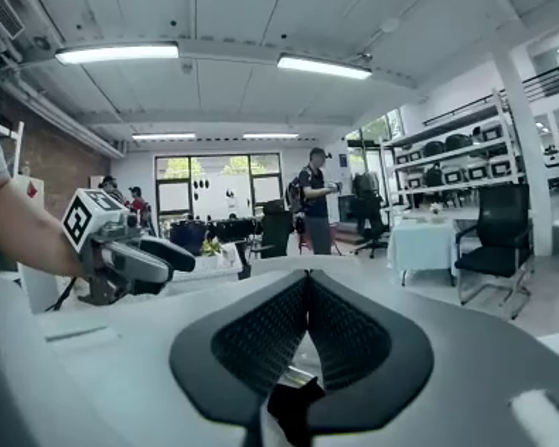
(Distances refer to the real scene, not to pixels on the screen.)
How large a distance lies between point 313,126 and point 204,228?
3658 mm

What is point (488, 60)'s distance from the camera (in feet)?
4.75

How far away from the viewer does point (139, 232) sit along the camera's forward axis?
328 millimetres

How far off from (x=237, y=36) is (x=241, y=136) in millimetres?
2856

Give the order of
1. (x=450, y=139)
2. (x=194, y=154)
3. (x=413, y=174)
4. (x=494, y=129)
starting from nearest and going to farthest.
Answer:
(x=494, y=129), (x=450, y=139), (x=413, y=174), (x=194, y=154)

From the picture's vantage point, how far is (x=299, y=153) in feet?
16.28

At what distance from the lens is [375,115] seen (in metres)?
3.79

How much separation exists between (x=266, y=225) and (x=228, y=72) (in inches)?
83.14

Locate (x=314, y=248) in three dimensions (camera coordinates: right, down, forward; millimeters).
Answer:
(437, 318, 2720)

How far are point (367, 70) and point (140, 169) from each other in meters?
5.24

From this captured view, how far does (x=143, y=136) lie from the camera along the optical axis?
3650mm

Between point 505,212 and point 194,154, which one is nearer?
point 505,212

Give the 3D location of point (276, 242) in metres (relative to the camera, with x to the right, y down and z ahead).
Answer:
(-0.031, 0.199, 2.280)

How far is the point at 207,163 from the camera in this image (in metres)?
4.71

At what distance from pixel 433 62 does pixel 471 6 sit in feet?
4.03

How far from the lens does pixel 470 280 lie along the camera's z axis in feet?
5.99

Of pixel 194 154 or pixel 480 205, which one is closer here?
pixel 480 205

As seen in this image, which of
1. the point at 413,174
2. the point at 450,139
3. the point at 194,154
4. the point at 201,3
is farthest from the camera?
the point at 194,154

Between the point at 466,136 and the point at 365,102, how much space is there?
7.453ft

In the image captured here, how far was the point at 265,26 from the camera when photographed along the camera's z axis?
1.60 meters

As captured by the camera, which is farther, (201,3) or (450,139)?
(450,139)

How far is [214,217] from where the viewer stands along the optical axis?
483.5 centimetres

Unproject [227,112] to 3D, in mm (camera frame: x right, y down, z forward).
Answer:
(-1065, -2072, 3720)
